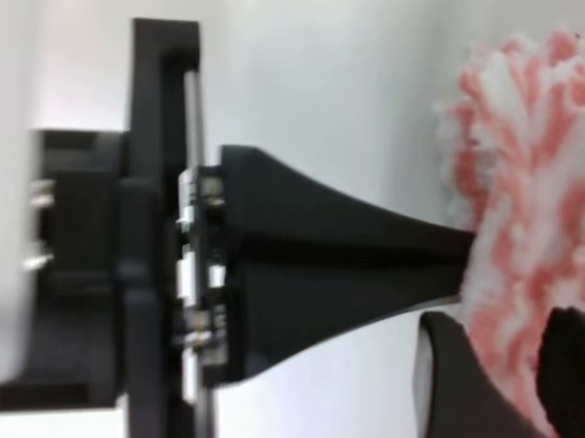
Distance from camera: which is greater, the spot at column 274, row 417 or the spot at column 175, row 76? Use a full sentence. Answer: Of the spot at column 274, row 417 and the spot at column 175, row 76, the camera is farther from the spot at column 274, row 417.
Quick one: the spot at column 541, row 14 nearer the lens than the spot at column 95, row 77? Answer: Yes
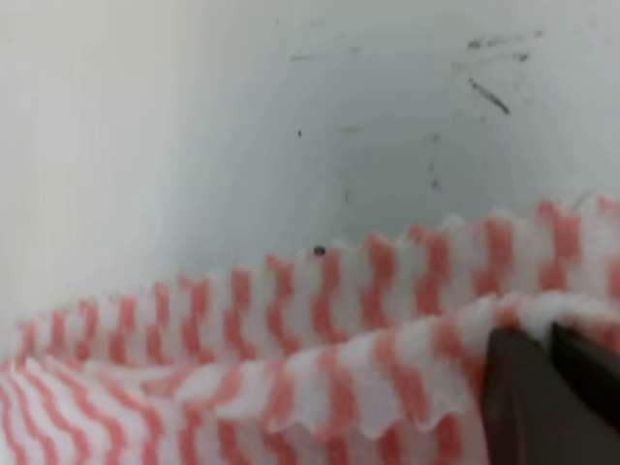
Distance from camera: which is greater, the spot at column 48, row 160 or the spot at column 421, row 22? Use a full sentence. Answer: Of the spot at column 48, row 160 and the spot at column 421, row 22, the camera is farther from the spot at column 48, row 160.
Quick one: the spot at column 56, row 204 nearer the lens than the spot at column 446, row 46? Answer: No
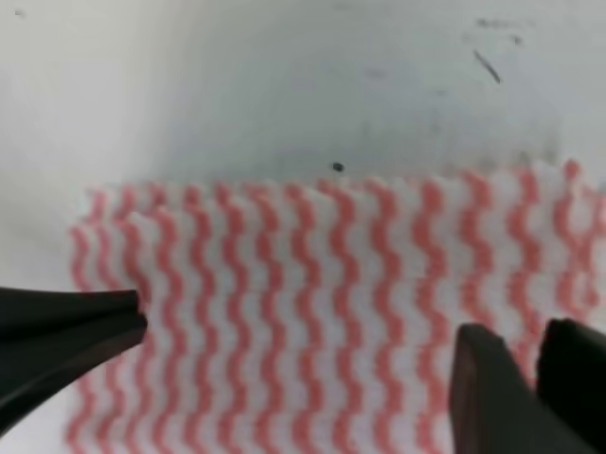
Distance from camera: which is greater, the spot at column 56, row 51 or the spot at column 322, row 202? Use a full sentence. Answer: Of the spot at column 56, row 51 and the spot at column 322, row 202, the camera is farther from the spot at column 56, row 51.
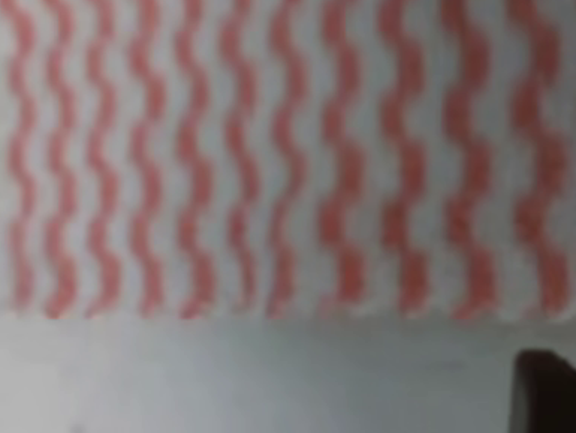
Distance from camera: which is greater, the spot at column 256, row 390 or the spot at column 71, row 131? Use a full sentence. Answer: Of the spot at column 256, row 390 and the spot at column 71, row 131, the camera is farther from the spot at column 71, row 131.
